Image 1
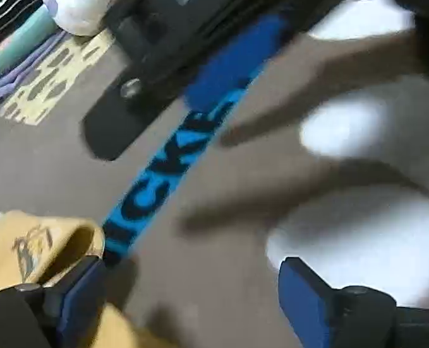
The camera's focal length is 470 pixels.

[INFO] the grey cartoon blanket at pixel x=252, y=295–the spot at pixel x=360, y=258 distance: 1.7 inches
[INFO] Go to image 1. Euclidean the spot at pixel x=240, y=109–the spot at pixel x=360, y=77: 2.6 inches
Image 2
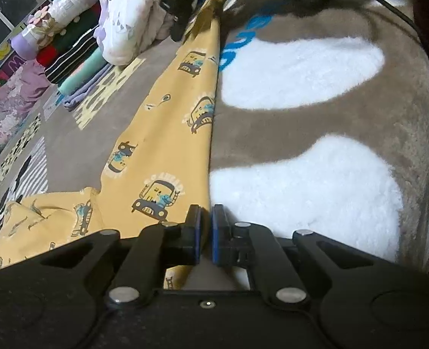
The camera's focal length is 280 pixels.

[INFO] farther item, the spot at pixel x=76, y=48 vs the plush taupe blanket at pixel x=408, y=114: the spot at pixel x=76, y=48
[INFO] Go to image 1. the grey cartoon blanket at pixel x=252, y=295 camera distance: 6.9 inches
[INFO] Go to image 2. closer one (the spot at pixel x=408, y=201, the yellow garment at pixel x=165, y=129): the spot at pixel x=408, y=201
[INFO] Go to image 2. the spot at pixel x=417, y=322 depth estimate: 1.8 inches
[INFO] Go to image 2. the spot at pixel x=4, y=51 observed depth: 48.0 inches
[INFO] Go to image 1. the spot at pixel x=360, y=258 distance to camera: 6.4 inches
